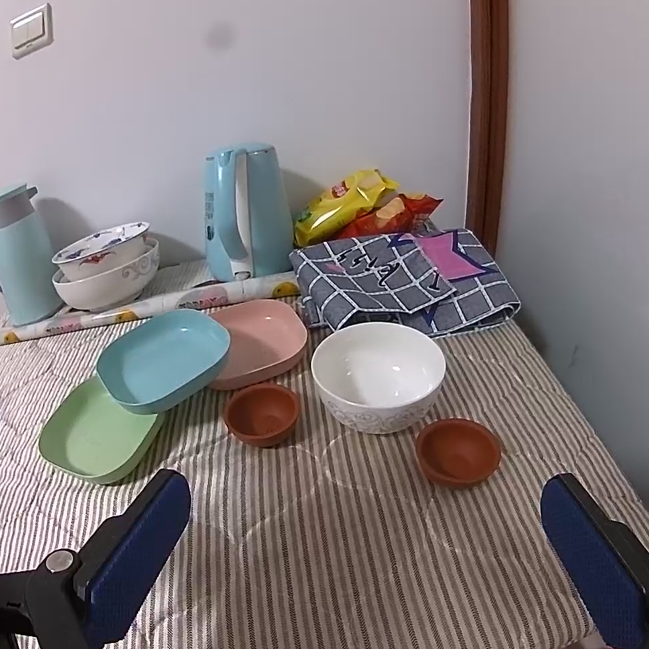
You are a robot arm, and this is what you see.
Between the blue thermos jug seen at 248,214 and the pale green plate, the lens is nearest to the pale green plate.
Between the white bowl seen at 378,375 and the striped table cloth, the lens is nearest to the striped table cloth.
distance from the white bowl seen at 378,375 to the blue thermos jug seen at 248,214 is roughly 31 centimetres
